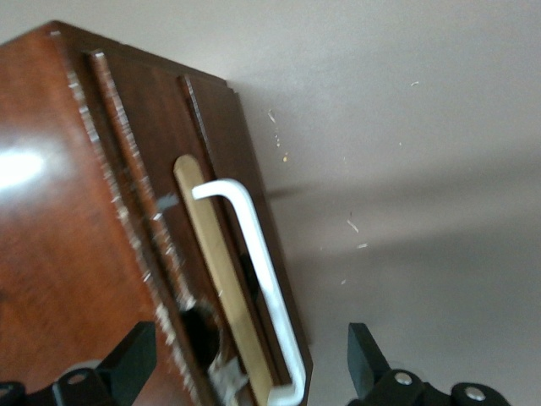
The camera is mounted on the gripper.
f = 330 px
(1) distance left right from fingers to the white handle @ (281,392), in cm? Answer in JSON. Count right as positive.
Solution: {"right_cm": 1.6}
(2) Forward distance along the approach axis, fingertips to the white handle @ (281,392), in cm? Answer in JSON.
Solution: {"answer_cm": 4.9}
